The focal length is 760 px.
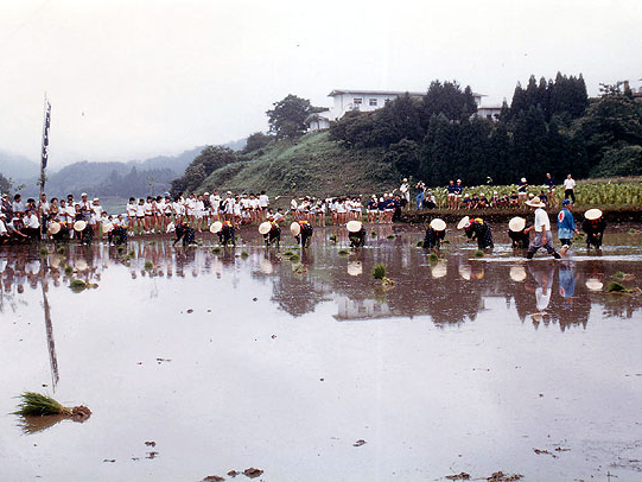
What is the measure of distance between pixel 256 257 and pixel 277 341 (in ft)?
37.3

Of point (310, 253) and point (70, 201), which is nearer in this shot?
point (310, 253)

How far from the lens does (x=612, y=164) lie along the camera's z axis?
63.0m

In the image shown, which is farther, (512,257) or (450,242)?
(450,242)

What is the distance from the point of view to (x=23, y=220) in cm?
2812

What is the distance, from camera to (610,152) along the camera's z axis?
6418 centimetres

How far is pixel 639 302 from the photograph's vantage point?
11476mm

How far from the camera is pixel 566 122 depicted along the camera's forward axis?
7325 centimetres

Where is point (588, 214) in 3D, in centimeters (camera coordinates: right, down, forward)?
(692, -69, 1961)

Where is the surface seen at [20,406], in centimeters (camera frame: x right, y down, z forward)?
(-283, 156, 721)

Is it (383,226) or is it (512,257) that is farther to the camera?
(383,226)

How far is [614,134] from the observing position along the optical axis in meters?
66.7

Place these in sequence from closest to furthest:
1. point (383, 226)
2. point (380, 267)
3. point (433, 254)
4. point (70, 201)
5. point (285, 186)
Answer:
point (380, 267)
point (433, 254)
point (70, 201)
point (383, 226)
point (285, 186)

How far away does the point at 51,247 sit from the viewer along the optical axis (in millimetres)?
26015

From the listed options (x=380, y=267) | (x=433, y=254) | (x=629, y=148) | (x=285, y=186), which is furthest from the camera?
(x=285, y=186)

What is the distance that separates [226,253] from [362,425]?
16147 millimetres

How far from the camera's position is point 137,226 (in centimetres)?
3168

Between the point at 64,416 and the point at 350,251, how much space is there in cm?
1529

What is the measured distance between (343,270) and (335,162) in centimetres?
6354

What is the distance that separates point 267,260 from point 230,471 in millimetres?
14266

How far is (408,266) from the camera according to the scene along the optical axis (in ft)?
56.7

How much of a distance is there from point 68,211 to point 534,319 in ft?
72.2

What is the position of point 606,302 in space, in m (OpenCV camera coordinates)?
(4.36, 0.93, 11.54)
